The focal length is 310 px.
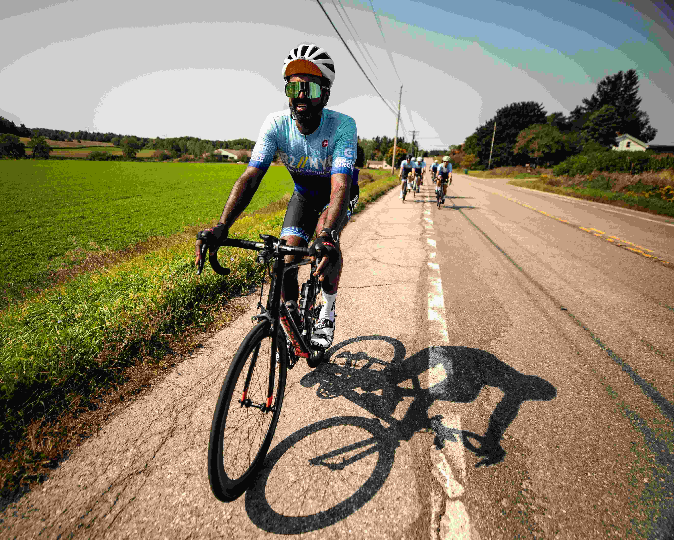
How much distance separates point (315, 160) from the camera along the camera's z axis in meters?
2.47

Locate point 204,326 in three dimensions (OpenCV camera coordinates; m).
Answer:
(-1.41, 0.60, 3.28)

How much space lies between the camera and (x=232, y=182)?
34906mm

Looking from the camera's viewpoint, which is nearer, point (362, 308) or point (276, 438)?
point (276, 438)

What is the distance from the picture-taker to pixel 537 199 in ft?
56.3

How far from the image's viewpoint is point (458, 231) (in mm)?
8641

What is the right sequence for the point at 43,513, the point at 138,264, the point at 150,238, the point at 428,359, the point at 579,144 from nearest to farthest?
the point at 43,513, the point at 428,359, the point at 138,264, the point at 150,238, the point at 579,144

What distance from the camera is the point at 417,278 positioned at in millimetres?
5008

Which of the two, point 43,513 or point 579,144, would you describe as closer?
point 43,513

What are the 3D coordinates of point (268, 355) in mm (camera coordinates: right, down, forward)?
(-418, 519, 1881)

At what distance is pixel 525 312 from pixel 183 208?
19.4m

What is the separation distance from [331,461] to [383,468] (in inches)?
12.0

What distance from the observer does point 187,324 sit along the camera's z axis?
3271 millimetres

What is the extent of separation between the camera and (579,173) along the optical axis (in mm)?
26609

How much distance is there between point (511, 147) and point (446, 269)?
72.3 meters

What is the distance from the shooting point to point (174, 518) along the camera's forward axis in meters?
1.54

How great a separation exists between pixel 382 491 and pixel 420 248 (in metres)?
5.54

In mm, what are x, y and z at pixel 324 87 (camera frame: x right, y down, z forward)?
(-89, -1343, 2270)

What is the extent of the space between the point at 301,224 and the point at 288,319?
89cm

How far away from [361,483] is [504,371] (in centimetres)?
173

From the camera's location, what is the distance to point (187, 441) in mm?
1954

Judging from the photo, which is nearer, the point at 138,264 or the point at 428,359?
the point at 428,359

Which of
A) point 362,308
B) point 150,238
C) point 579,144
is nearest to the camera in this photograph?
point 362,308
